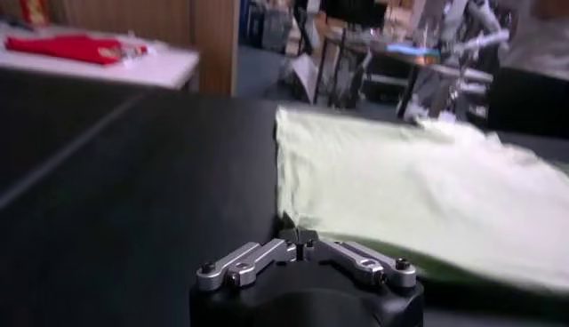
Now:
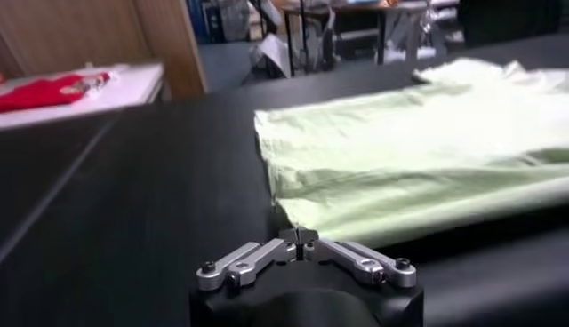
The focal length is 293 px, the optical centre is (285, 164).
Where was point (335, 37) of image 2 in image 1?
[365, 76]
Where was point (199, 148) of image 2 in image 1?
[216, 149]
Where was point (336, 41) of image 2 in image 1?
[365, 79]
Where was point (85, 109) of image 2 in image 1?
[116, 76]
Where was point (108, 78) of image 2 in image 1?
[145, 52]
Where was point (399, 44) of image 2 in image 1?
[424, 102]
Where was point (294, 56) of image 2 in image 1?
[322, 82]
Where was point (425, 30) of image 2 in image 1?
[452, 96]
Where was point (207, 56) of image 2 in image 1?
[241, 57]
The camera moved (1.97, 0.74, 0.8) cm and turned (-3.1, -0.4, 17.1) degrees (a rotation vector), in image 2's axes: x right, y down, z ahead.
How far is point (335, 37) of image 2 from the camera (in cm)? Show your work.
Match in image 1: (365, 76)
Lens distortion: small
Without the rotation = (365, 76) rotated by (3.1, 0.4, -17.1) degrees = (336, 38)
Disparity in x = 336 - 335 = 1 px, too small to triangulate
Depth by eye ≈ 394.2 cm
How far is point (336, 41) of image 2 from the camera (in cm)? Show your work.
Match in image 1: (365, 79)
Lens distortion: small
Without the rotation = (365, 79) rotated by (3.1, 0.4, -17.1) degrees = (337, 41)
Disparity in x = 337 - 336 = 1 px, too small to triangulate
Depth by eye ≈ 395.7 cm
